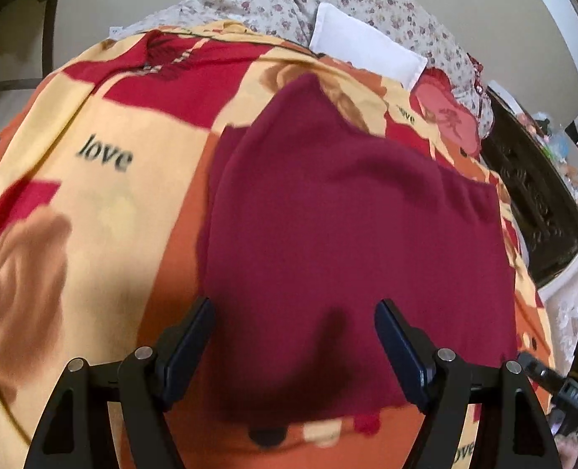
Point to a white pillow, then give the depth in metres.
(364, 49), 0.620 m
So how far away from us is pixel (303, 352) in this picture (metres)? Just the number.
0.135
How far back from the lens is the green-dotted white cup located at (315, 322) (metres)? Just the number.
Can't see any green-dotted white cup.
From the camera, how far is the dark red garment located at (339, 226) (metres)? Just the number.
0.165
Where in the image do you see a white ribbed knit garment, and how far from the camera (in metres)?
White ribbed knit garment not visible.
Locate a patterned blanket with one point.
(87, 200)
